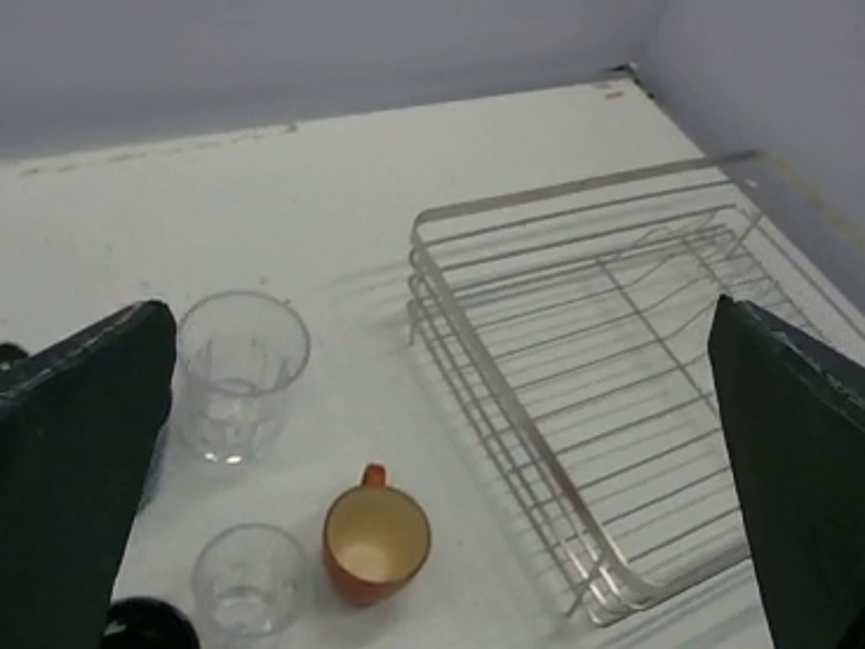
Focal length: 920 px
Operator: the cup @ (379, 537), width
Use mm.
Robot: 70 millimetres.
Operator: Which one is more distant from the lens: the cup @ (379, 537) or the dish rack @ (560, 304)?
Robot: The dish rack.
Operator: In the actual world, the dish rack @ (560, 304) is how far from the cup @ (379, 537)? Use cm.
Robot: 29.9 centimetres.
